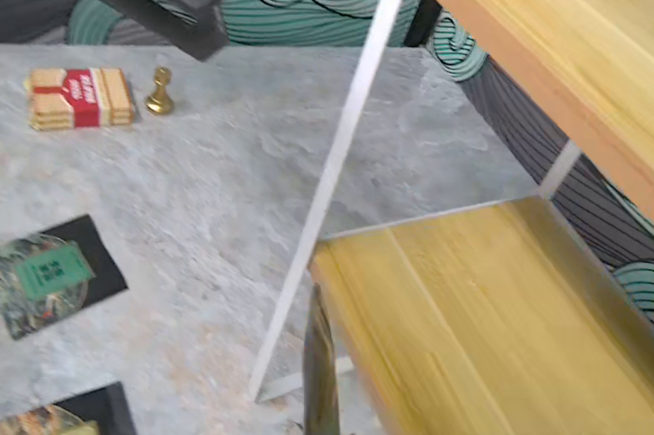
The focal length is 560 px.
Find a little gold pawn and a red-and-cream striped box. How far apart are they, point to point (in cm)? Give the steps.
Little gold pawn: at (160, 92), depth ≈ 58.9 cm
Red-and-cream striped box: at (82, 99), depth ≈ 56.3 cm
Difference in the image plane ≈ 7.3 cm
Depth difference = 58.9 - 56.3 = 2.6 cm
Distance = √(difference in the image plane² + depth difference²) = √(7.3² + 2.6²) = 7.7 cm
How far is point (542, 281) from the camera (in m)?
0.35
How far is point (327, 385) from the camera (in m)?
0.09
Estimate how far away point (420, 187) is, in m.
0.63
